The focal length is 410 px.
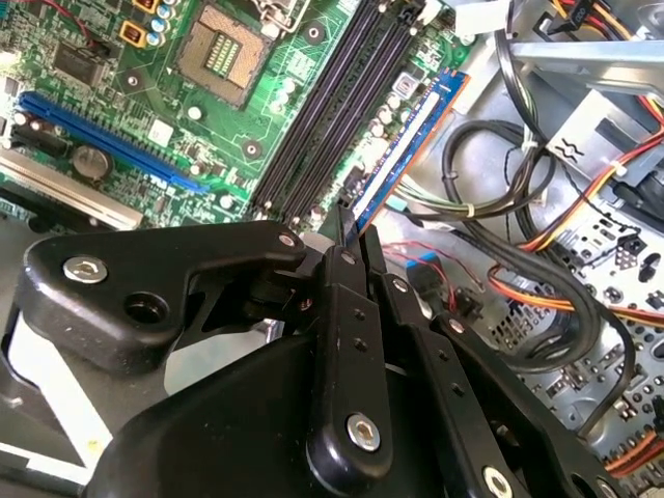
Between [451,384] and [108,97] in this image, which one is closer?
[451,384]

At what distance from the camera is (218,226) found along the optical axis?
0.330 feet

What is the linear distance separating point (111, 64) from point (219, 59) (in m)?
0.06

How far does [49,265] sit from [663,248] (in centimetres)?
29.9

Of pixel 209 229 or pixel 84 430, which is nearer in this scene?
pixel 84 430

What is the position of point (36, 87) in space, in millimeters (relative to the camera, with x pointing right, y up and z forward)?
(-169, 92, 233)

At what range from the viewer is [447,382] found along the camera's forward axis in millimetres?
83

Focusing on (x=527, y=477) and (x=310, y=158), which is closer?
(x=527, y=477)

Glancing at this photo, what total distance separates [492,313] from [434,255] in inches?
3.57

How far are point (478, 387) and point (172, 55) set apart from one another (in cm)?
22.8

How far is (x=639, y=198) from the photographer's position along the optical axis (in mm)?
238

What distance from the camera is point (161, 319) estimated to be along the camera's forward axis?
70 millimetres

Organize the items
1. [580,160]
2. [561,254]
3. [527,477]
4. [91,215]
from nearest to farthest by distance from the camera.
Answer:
[527,477] → [580,160] → [91,215] → [561,254]

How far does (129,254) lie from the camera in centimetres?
7.7

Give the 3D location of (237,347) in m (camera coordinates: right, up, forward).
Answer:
(-0.065, -0.069, 0.286)

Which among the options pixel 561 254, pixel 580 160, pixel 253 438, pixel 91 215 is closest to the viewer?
pixel 253 438

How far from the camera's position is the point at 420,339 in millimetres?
95

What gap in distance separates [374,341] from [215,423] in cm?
3.7

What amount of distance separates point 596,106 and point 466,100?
0.229 feet

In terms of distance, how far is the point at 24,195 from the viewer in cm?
25.3

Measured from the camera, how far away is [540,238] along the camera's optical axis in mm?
244

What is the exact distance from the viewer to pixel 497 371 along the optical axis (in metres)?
0.10

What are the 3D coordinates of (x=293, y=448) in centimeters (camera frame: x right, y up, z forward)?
(-0.6, -3.1, 6.3)
